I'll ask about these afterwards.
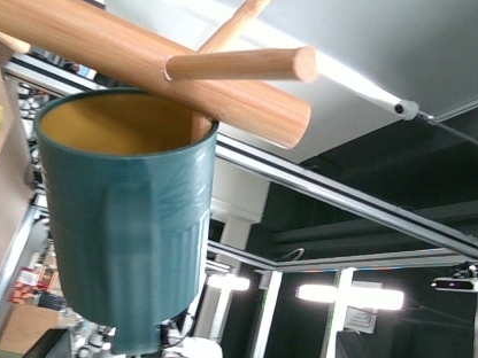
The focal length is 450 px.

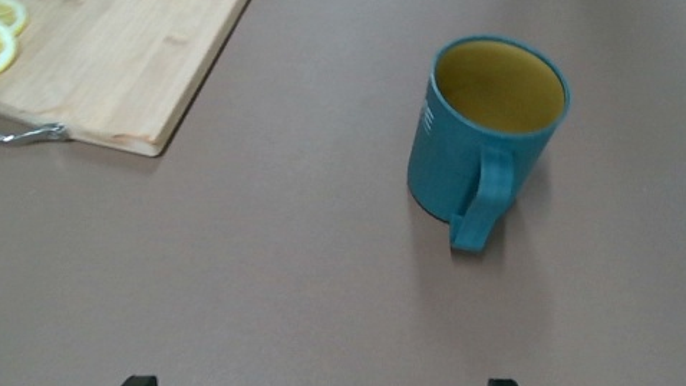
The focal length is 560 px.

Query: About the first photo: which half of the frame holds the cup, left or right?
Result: left
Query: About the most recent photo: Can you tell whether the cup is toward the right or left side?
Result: right
